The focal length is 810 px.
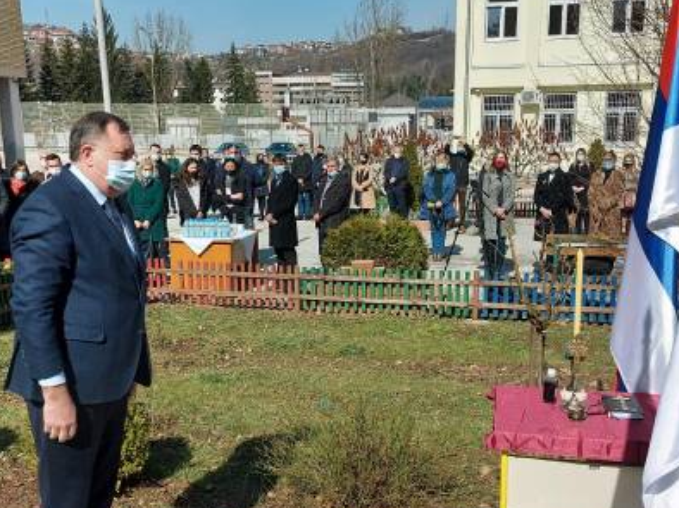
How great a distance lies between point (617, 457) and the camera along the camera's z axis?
3406 millimetres

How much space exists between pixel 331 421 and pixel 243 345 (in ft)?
13.4

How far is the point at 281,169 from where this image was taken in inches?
533

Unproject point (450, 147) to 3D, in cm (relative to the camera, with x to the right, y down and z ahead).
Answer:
(281, -270, 2088)

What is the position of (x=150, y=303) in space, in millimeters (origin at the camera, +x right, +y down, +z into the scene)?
(-2577, 683, 11009)

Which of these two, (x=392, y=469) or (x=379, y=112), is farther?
(x=379, y=112)

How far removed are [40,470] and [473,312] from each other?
289 inches

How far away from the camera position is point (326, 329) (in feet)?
31.7

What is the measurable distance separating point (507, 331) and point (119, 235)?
271 inches

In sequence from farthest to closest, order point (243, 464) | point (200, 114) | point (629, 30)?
point (200, 114) > point (629, 30) > point (243, 464)

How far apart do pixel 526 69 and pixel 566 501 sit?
2655cm

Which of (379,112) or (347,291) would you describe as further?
(379,112)

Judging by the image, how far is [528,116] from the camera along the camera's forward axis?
93.4ft

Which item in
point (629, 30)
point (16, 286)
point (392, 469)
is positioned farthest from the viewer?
point (629, 30)

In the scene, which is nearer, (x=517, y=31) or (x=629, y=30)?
(x=629, y=30)

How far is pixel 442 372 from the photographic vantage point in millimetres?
7888

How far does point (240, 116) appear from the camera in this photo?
1938 inches

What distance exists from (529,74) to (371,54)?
1093 inches

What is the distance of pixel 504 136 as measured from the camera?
25183 mm

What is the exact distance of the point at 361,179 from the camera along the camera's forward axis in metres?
15.1

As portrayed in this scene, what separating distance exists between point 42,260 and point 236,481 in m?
2.61

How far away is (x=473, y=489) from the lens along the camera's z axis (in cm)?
488

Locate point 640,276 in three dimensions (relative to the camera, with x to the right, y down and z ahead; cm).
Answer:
(140, 11, 384)
